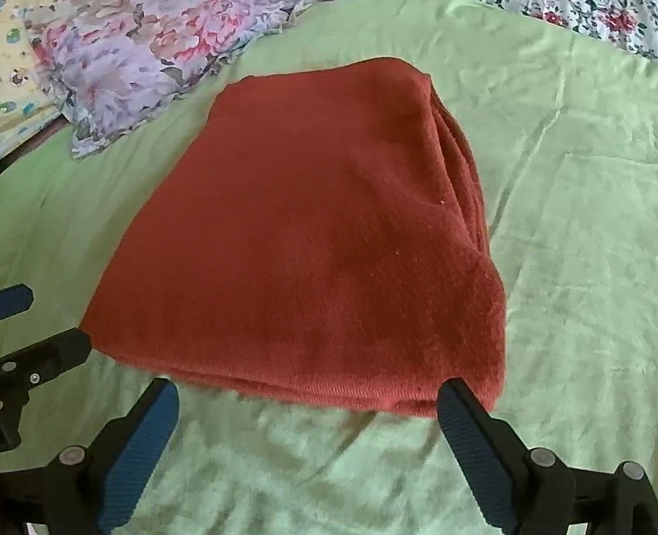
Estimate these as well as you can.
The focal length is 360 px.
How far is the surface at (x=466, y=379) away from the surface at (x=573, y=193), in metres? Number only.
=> 0.183
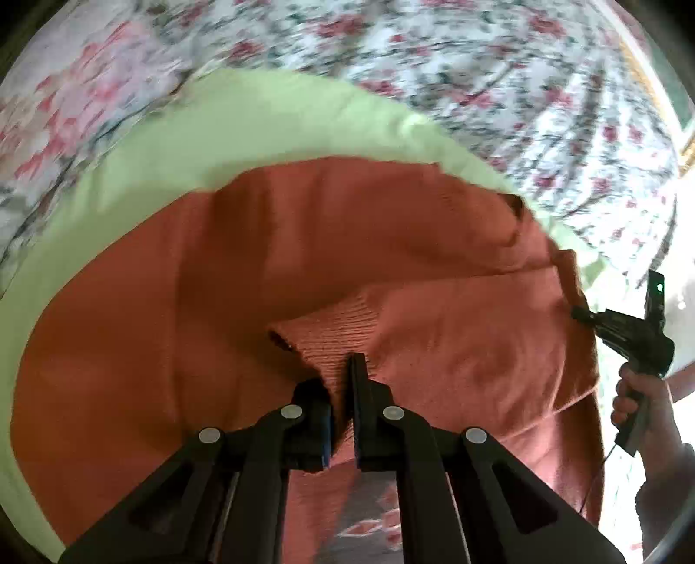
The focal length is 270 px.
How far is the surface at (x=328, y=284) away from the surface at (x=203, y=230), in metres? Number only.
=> 0.091
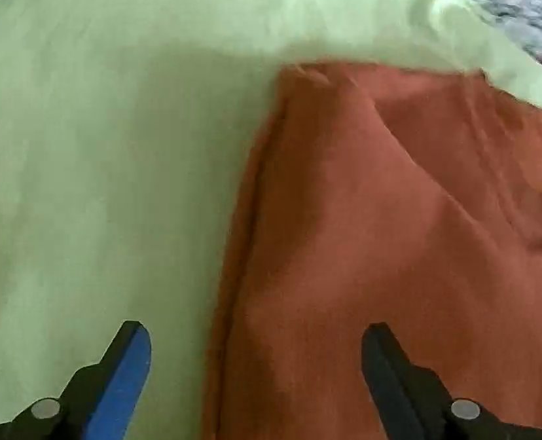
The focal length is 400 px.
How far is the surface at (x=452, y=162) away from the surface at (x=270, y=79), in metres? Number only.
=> 0.115
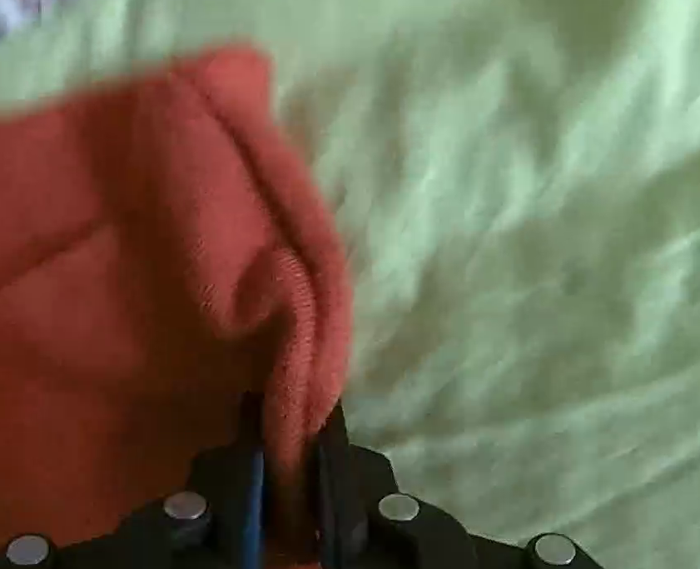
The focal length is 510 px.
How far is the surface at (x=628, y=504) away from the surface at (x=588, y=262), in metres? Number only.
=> 0.057
